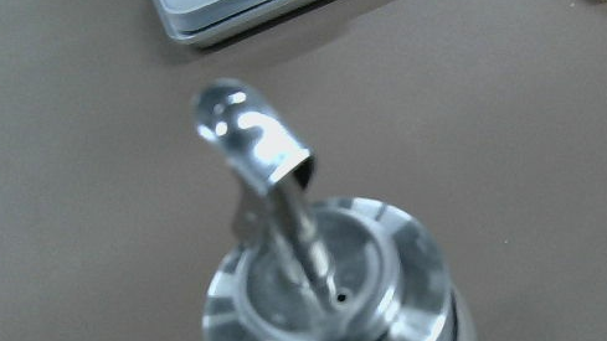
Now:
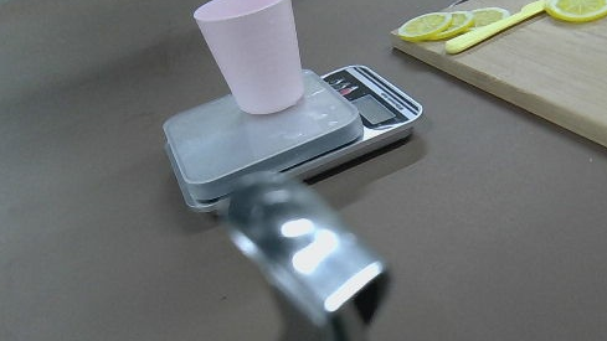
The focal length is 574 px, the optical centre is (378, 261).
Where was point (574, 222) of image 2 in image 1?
[546, 69]
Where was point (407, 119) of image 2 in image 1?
out of view
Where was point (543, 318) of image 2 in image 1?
[504, 161]
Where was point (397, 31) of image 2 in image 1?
out of view
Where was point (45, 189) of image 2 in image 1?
[18, 11]
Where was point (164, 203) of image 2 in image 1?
[144, 32]
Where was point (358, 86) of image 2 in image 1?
out of view
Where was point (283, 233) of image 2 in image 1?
moved
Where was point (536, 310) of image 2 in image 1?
[499, 154]
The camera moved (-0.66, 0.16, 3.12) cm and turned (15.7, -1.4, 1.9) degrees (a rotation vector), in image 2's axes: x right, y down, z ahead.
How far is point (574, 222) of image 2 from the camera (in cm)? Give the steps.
Same point in image 1: (546, 69)
Lens distortion: small
Corrected for the turn = (546, 69) rotated by (-15.7, 1.4, -1.9) degrees = (549, 227)
Shift in x = 549 - 574 = -25 px
Pixels from centre = 549 - 378 = 171 px
Depth = (focal length * move right - pixels from centre * move ahead) / shift = (574 * (-0.66) - 171 * 3.12) / (-25) = (-378.84 - 533.52) / (-25) = -912.36 / (-25) = 36.5 cm
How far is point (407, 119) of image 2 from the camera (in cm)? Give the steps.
Same point in image 1: out of view, so can't triangulate
Depth ≈ 46.3 cm
